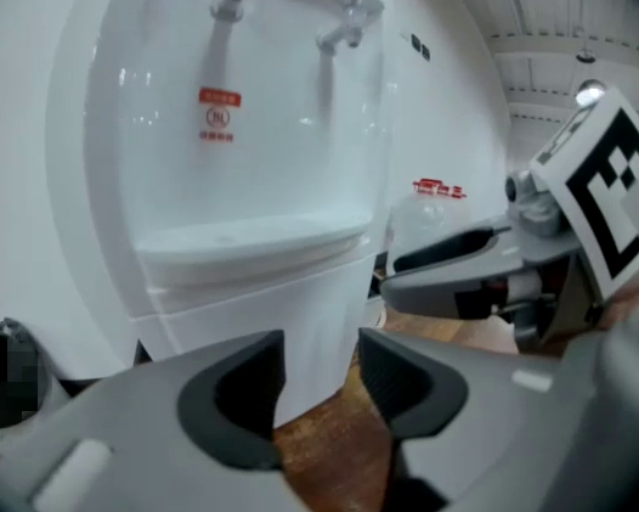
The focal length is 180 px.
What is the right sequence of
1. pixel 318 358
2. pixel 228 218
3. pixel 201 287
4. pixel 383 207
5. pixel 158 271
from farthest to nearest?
pixel 318 358
pixel 383 207
pixel 228 218
pixel 201 287
pixel 158 271

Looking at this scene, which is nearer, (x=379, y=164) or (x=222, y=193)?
(x=222, y=193)

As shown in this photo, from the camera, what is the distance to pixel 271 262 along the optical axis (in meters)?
0.135

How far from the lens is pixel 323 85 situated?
5.67 inches

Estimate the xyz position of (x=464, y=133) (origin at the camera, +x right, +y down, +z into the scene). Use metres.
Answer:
(1.331, -1.066, 1.195)

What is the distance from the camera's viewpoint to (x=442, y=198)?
80.4 cm

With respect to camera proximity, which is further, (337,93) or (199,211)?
(337,93)

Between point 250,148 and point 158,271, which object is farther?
point 250,148

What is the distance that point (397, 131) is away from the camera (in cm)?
73.9

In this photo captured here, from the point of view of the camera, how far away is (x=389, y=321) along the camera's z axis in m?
0.630

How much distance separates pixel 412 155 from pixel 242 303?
108.5 cm

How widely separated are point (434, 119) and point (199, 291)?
4.685ft

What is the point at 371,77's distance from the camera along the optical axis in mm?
156

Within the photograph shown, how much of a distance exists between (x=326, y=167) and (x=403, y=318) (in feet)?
2.124

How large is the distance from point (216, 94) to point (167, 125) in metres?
0.047

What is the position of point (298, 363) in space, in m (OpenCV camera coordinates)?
(-0.029, 0.156, 0.245)

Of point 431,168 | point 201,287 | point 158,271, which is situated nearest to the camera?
point 158,271

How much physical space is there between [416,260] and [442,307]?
66 mm

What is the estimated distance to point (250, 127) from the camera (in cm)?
12.7

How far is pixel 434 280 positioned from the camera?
102 mm

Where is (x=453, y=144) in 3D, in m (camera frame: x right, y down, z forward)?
(1.080, -0.857, 1.117)

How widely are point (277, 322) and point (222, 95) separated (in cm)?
22.1

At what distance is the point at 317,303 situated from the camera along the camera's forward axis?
0.711 feet
